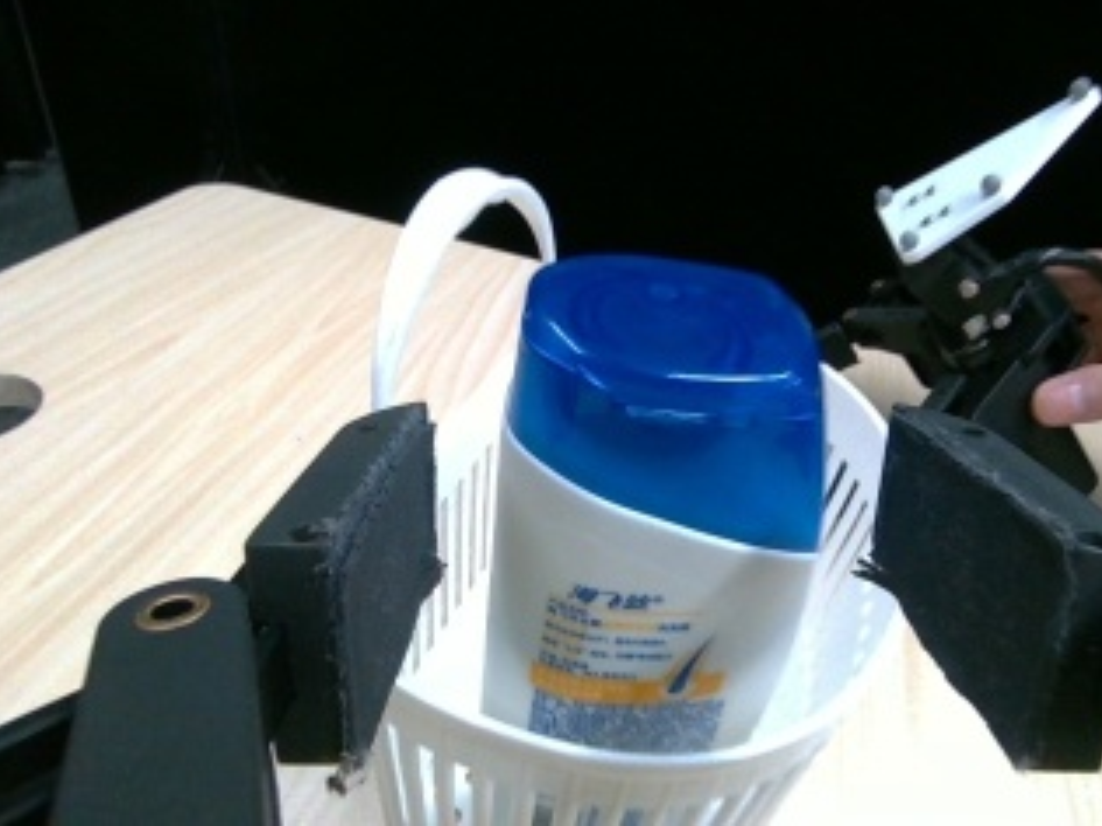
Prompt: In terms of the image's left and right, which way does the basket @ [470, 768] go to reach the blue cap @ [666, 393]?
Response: right

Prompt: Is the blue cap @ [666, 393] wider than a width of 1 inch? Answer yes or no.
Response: yes

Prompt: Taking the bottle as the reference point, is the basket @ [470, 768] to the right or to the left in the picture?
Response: left

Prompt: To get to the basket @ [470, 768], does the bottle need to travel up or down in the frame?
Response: down

